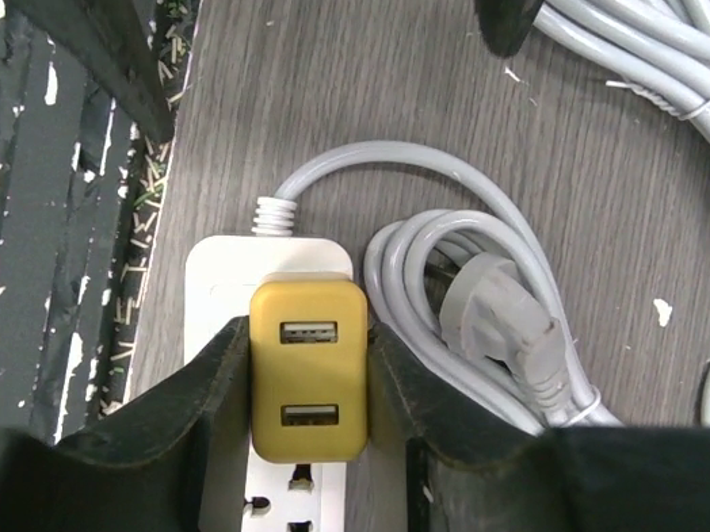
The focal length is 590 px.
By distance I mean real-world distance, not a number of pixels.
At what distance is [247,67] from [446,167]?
0.08 metres

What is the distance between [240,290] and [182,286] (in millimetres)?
44

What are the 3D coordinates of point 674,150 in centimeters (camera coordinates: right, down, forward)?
(12.0, -4.4, 22.8)

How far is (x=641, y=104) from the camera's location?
225 millimetres

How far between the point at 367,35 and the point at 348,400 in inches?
5.43

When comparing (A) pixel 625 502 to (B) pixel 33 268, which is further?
(B) pixel 33 268

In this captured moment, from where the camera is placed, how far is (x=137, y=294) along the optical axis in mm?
200

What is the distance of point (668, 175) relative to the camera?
0.23m

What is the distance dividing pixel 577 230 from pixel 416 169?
65 millimetres

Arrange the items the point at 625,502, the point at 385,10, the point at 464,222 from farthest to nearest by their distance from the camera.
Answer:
the point at 385,10 → the point at 464,222 → the point at 625,502

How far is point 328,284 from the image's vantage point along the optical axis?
127 mm

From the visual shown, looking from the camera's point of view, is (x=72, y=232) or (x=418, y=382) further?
(x=72, y=232)

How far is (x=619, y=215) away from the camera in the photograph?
0.23m

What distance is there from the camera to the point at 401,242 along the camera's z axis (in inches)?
7.56

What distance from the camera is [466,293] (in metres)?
0.18

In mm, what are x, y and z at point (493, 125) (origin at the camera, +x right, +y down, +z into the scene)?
(50, -51, 216)

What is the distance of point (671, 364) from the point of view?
230 millimetres

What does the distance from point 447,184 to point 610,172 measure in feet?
0.21

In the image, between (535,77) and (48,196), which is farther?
(535,77)

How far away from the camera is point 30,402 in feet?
0.63

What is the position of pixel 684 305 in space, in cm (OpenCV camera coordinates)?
(12.5, 1.5, 23.0)

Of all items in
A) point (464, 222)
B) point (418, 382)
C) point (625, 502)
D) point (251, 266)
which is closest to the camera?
point (625, 502)
